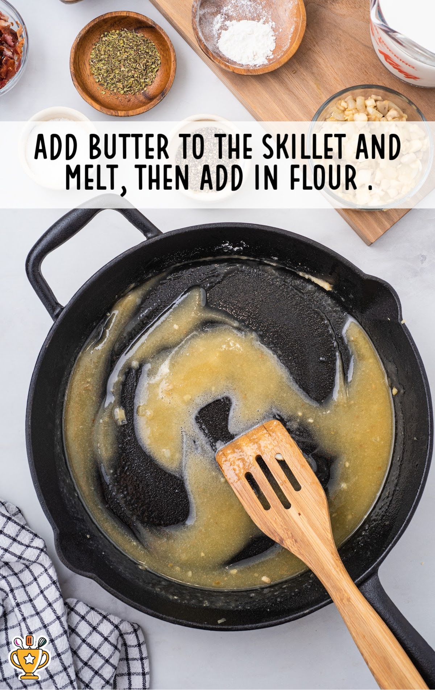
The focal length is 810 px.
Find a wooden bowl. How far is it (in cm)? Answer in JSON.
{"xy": [116, 99], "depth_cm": 66.2}
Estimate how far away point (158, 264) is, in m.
0.644
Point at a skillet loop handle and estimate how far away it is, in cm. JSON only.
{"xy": [63, 237], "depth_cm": 58.9}
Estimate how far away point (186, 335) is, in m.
0.637
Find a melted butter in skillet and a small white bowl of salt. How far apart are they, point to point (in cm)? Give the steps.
Melted butter in skillet: at (191, 456), depth: about 62.7 cm
Small white bowl of salt: at (43, 126), depth: about 65.8 cm
Difference in the image plane: about 29.0 cm
Depth difference = 65.8 - 62.7 = 3.1 cm
Straight-line distance = sqrt(difference in the image plane^2 + depth difference^2) = sqrt(29.0^2 + 3.1^2) = 29.2 cm
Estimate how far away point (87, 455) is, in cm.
64.0
